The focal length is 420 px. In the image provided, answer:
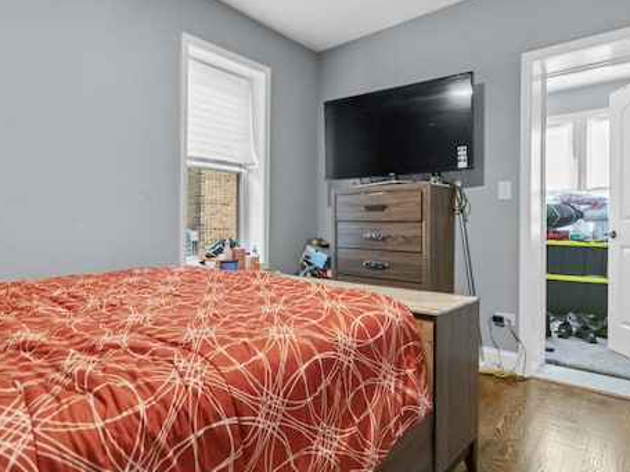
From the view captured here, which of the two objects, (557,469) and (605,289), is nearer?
(557,469)

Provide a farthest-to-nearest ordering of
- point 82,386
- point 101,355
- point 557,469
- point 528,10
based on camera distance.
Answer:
1. point 528,10
2. point 557,469
3. point 101,355
4. point 82,386

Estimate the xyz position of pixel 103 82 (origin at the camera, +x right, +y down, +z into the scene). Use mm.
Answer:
(-1207, -874, 2303)

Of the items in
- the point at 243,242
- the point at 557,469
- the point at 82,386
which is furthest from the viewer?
the point at 243,242

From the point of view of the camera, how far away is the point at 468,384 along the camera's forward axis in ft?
5.29

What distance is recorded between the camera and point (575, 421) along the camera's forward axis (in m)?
2.21

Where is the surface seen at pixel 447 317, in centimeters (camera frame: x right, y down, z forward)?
(42, 26, 142)

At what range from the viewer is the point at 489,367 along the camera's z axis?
9.72ft

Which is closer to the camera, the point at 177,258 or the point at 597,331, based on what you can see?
the point at 177,258

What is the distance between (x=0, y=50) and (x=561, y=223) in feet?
15.7

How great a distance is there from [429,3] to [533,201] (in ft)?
5.20

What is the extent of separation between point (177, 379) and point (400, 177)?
2889 millimetres

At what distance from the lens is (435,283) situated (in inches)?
111

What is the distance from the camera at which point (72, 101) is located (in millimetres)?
2172

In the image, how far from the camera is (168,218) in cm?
267

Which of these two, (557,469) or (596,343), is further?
(596,343)

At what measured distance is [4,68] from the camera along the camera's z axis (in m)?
1.90

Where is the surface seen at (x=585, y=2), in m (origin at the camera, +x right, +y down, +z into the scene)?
(1.60, -1.40, 2.64)

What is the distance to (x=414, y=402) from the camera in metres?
1.27

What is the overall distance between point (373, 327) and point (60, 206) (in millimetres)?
1820

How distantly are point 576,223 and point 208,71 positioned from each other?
3.86 meters

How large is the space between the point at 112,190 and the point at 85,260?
430 millimetres

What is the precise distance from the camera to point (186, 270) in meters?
2.01
